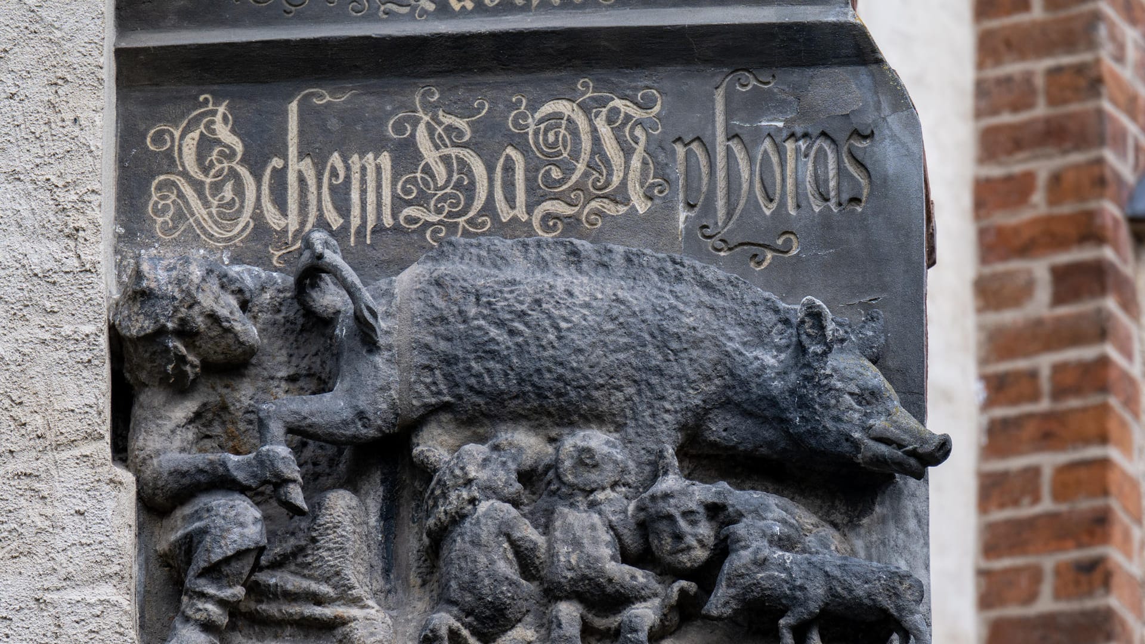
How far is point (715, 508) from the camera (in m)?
7.025
